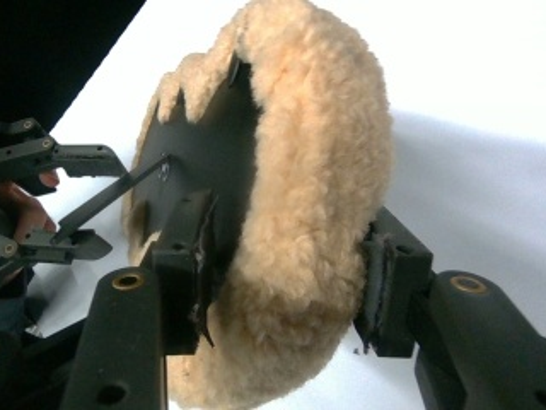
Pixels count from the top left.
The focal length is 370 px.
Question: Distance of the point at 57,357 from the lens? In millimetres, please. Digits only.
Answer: 61

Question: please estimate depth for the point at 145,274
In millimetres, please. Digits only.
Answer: 71

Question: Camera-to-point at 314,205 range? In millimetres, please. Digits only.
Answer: 78

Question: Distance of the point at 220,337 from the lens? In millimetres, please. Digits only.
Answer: 89

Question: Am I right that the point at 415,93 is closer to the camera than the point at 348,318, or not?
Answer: No

